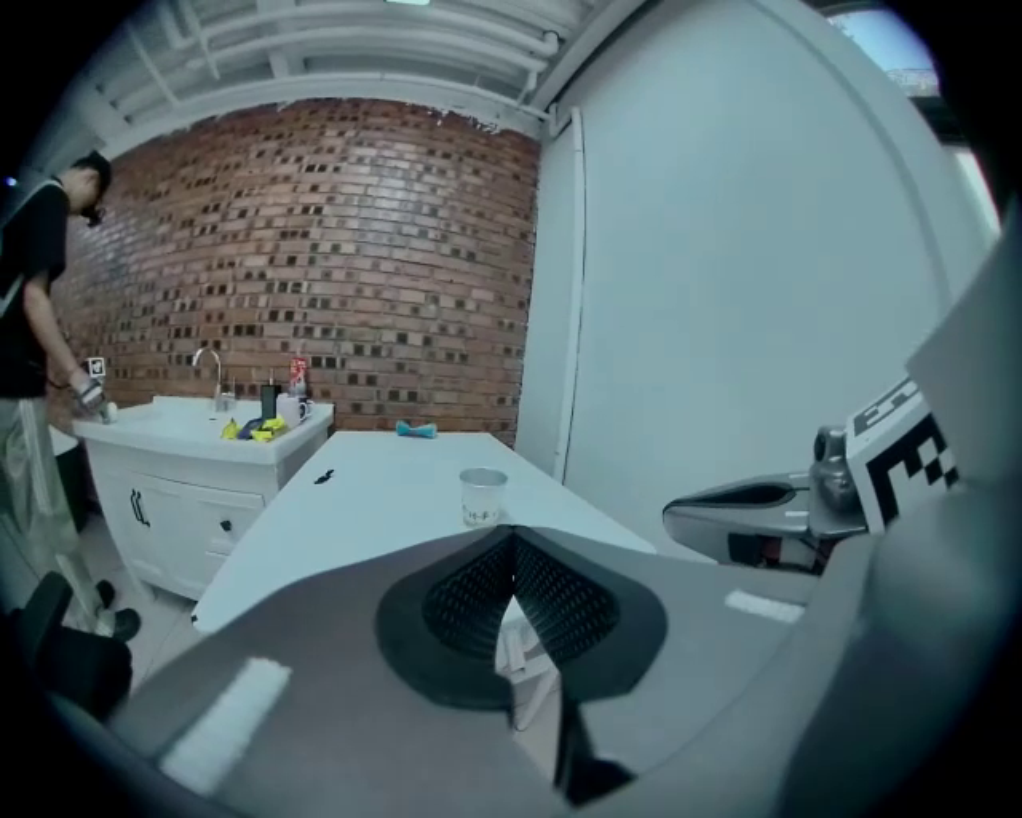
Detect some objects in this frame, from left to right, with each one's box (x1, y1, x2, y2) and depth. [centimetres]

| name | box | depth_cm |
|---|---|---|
| white mug | [276, 395, 315, 428] | 65.9 |
| clear plastic cup | [460, 468, 508, 527] | 31.9 |

